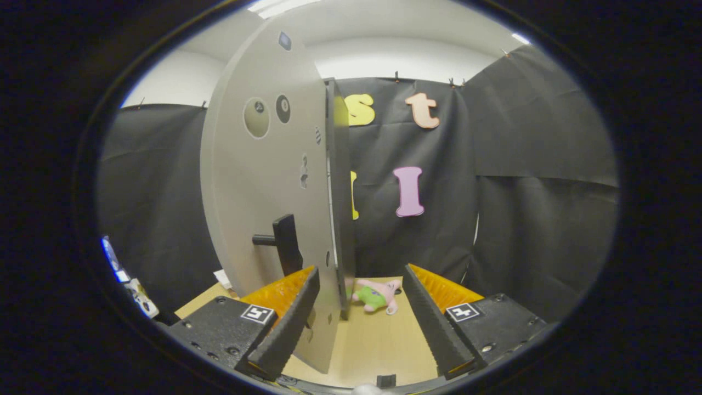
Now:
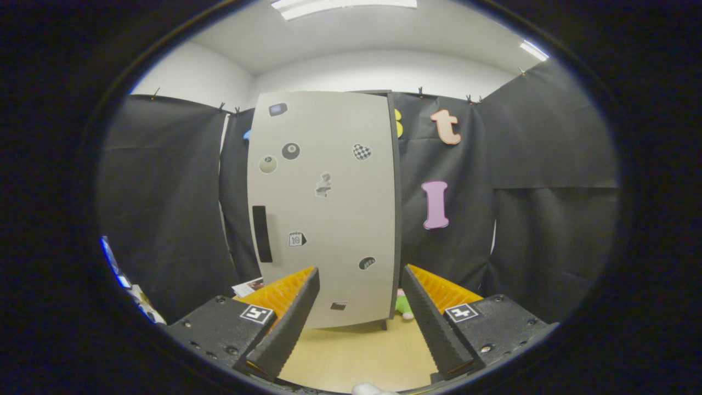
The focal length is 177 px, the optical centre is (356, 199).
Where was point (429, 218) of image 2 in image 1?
[401, 205]
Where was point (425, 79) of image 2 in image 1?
[401, 64]
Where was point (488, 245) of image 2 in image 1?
[470, 236]
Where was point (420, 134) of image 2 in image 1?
[394, 119]
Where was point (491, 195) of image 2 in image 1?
[473, 182]
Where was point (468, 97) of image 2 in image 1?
[451, 81]
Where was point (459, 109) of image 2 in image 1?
[440, 92]
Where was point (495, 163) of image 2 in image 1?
[478, 148]
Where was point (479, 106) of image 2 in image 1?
[462, 89]
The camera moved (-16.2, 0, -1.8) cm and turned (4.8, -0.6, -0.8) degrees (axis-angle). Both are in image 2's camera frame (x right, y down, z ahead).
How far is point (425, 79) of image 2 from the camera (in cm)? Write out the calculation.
Same point in image 1: (401, 64)
Lens distortion: too large to triangulate
Depth ~ 95.4 cm
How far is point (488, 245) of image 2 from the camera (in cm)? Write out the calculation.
Same point in image 1: (470, 236)
Lens distortion: too large to triangulate
Depth ~ 87.3 cm
